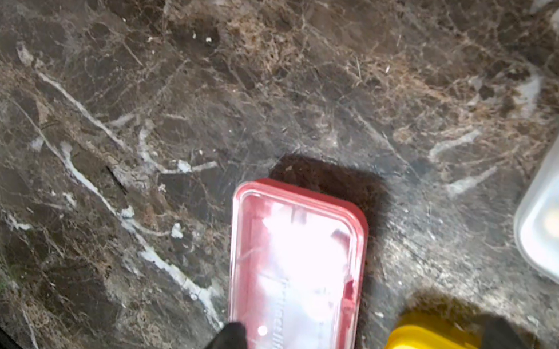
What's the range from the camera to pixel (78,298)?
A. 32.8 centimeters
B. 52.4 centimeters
A.
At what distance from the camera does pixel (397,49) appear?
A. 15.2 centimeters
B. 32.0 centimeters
A.
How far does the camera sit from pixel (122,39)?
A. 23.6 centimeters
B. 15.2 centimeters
A.
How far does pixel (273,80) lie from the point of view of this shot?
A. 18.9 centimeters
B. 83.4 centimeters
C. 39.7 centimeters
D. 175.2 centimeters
A.
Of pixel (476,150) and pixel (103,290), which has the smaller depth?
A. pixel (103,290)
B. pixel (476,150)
B.
